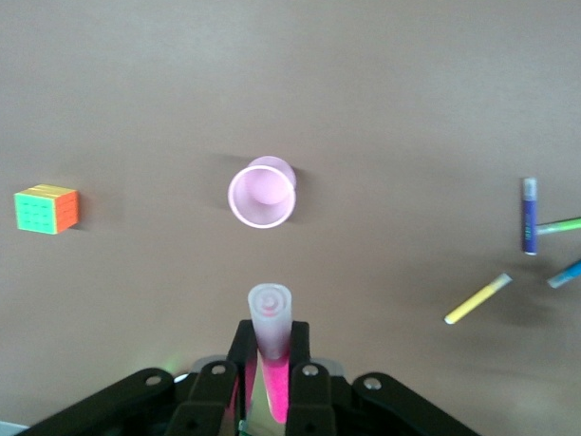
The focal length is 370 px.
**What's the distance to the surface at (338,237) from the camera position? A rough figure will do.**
62 centimetres.

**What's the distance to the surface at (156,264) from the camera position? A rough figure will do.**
66 centimetres.

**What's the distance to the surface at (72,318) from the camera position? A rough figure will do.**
71 centimetres.

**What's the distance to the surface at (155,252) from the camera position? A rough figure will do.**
65 centimetres.

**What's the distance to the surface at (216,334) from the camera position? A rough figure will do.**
70 centimetres.

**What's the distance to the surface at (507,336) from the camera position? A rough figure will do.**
67 centimetres.

